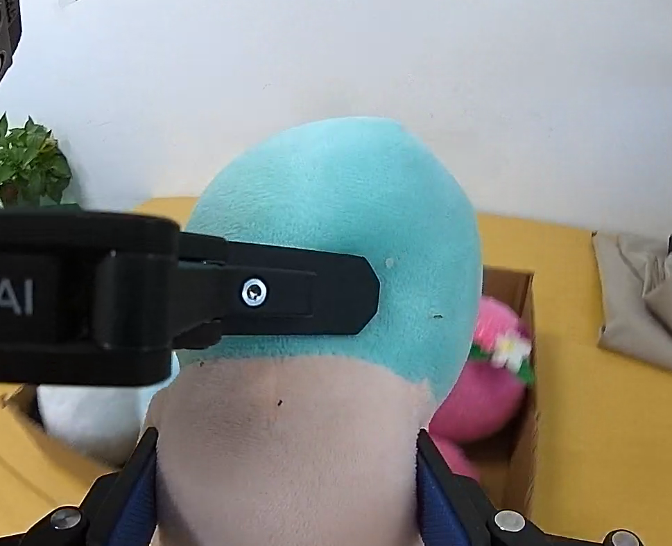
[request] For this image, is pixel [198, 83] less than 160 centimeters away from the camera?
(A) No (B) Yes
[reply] B
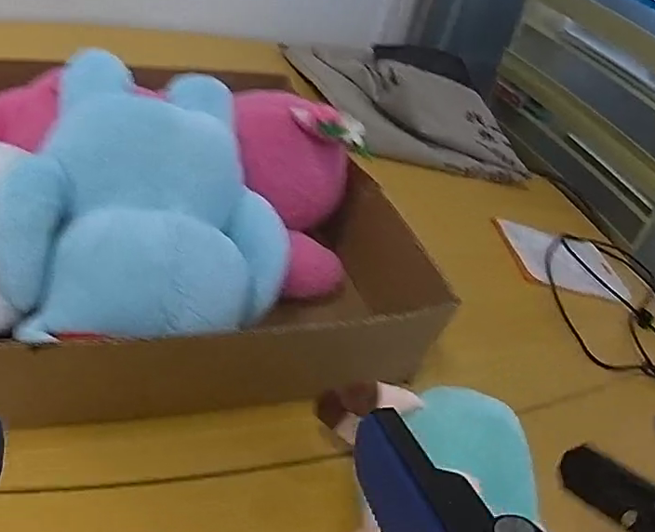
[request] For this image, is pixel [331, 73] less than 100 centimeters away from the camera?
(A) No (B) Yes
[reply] B
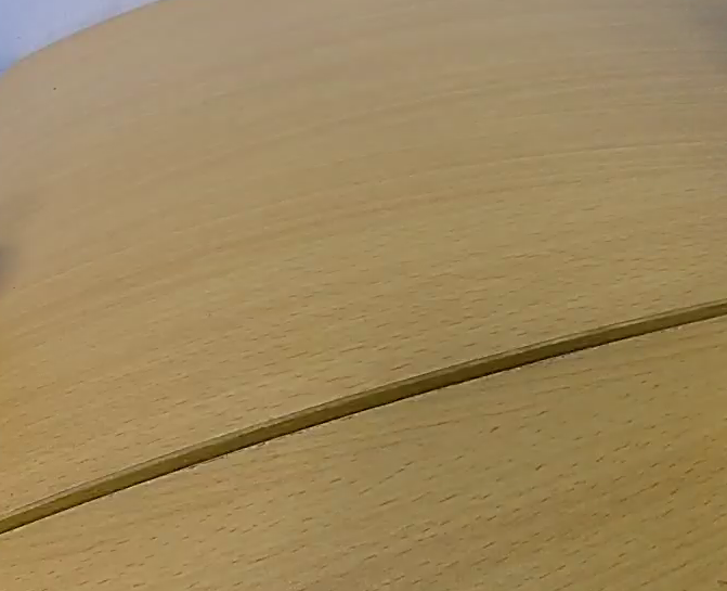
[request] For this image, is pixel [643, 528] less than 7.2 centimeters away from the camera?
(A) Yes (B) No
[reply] B
